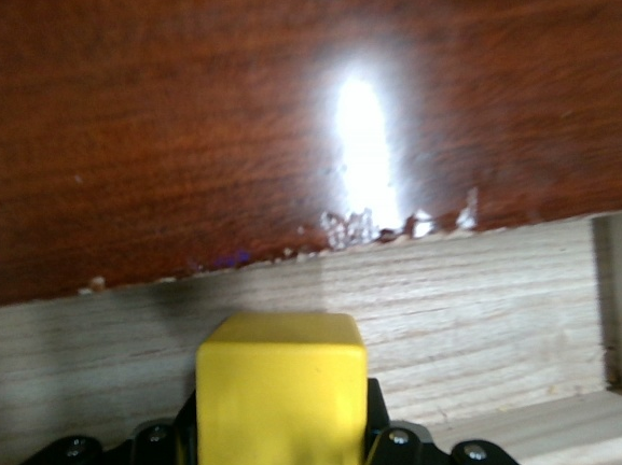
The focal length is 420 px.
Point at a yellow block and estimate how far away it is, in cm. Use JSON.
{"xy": [281, 377], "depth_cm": 12.4}
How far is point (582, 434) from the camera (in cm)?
17.8
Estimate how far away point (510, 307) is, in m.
0.202
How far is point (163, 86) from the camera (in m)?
0.096
